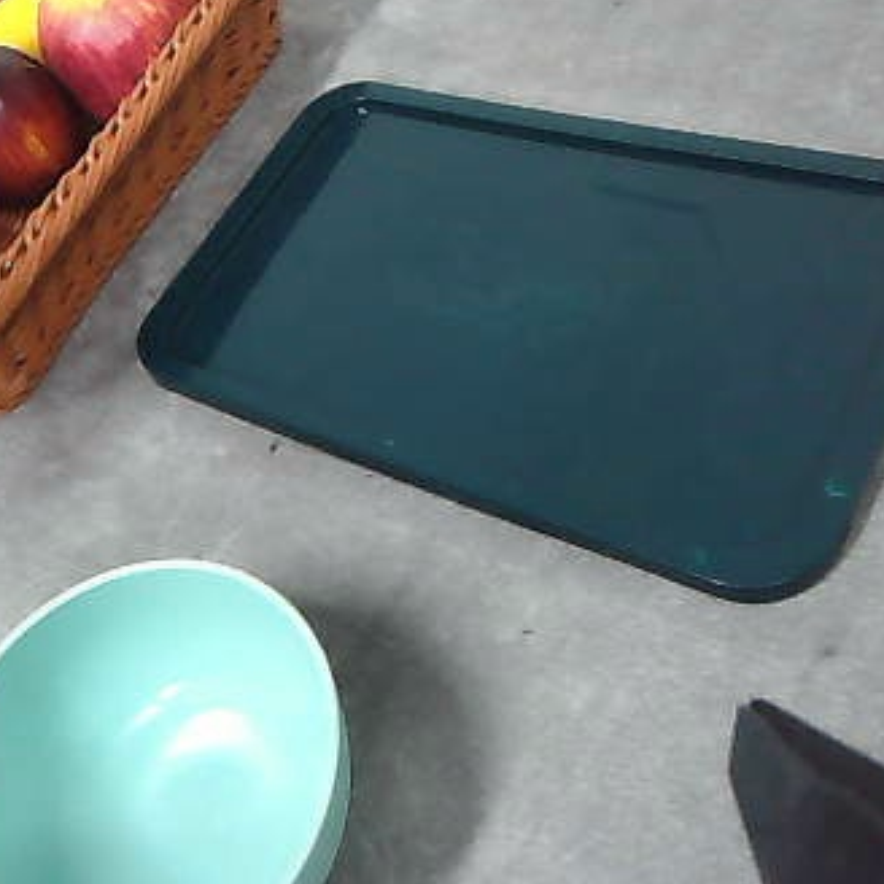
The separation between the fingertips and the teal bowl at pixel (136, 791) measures 26.1cm.
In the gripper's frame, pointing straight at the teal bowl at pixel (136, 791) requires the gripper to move down.
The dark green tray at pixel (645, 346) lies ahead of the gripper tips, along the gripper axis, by 27.6cm.
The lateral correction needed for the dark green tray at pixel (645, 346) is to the right.
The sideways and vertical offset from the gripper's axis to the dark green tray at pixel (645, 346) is 11.6cm right and 3.9cm down.
